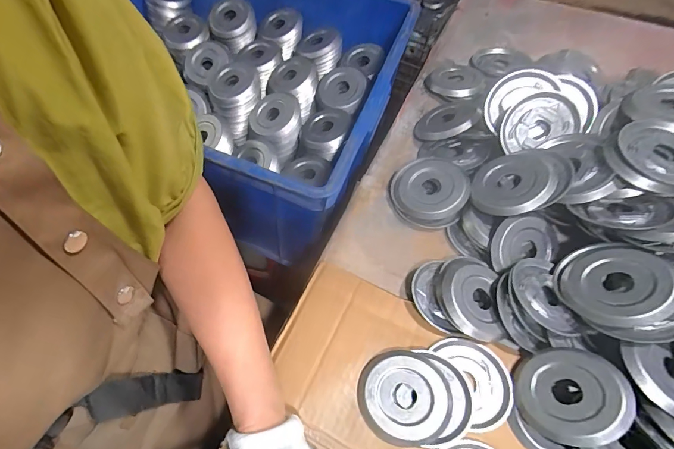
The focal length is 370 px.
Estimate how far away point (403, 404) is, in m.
0.351
